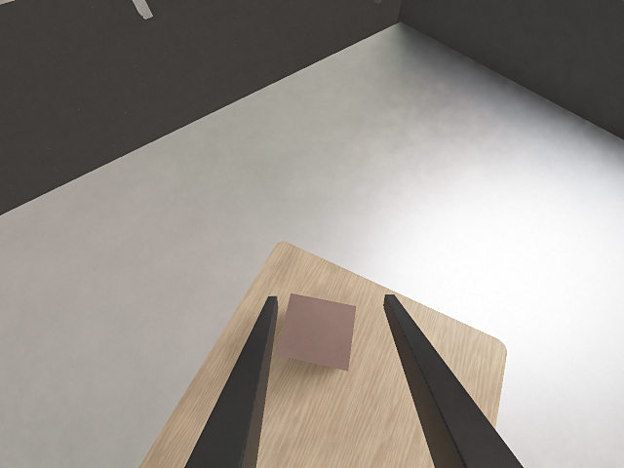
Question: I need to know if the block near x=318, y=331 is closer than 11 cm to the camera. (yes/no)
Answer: No.

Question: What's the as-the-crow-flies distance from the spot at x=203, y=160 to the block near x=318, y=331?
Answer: 37.2 cm.

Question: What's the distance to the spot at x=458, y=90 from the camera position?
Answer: 51.6 cm.

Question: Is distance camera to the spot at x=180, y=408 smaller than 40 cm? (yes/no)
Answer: Yes.

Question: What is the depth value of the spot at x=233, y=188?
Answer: 42.3 cm.

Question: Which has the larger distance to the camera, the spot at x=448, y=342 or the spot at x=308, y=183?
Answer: The spot at x=308, y=183.

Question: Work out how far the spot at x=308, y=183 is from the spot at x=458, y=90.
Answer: 38.6 cm.

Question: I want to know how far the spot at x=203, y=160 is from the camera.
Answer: 45.4 cm.

